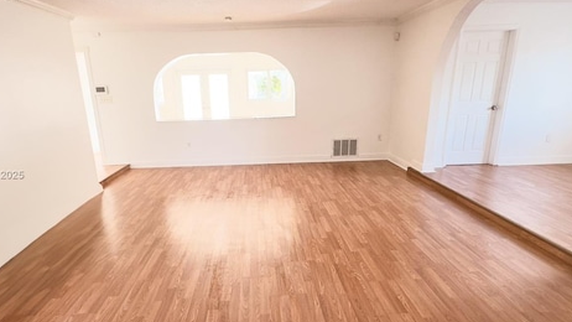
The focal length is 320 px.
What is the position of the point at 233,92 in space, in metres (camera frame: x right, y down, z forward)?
(-1.74, -2.19, 10.17)

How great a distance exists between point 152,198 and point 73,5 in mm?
2538

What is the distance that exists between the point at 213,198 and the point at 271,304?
2.38m

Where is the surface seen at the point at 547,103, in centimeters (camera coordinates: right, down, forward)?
(414, -90, 545)

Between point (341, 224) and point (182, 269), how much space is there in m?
1.72

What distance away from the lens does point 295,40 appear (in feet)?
19.1

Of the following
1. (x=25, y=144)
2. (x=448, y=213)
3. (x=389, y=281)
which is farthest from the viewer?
(x=448, y=213)

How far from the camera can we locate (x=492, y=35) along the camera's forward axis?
527cm

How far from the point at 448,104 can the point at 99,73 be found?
5.93 meters

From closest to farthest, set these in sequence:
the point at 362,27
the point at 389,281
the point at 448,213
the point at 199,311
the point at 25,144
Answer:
the point at 199,311, the point at 389,281, the point at 25,144, the point at 448,213, the point at 362,27

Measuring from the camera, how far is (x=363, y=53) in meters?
5.99

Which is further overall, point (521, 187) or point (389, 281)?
point (521, 187)

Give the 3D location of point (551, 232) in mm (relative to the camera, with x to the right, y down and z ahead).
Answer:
(2391, 657, 3048)

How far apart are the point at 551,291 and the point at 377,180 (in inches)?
112

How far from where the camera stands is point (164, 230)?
10.7ft

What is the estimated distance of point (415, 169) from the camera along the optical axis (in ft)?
17.4

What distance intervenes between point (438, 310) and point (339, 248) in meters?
0.97

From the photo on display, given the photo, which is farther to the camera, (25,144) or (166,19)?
(166,19)

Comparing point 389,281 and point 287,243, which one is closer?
point 389,281

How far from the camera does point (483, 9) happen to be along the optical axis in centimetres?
510

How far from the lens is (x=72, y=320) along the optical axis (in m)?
1.91

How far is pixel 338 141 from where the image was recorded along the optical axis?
6313mm

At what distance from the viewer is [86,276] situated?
2.40 m
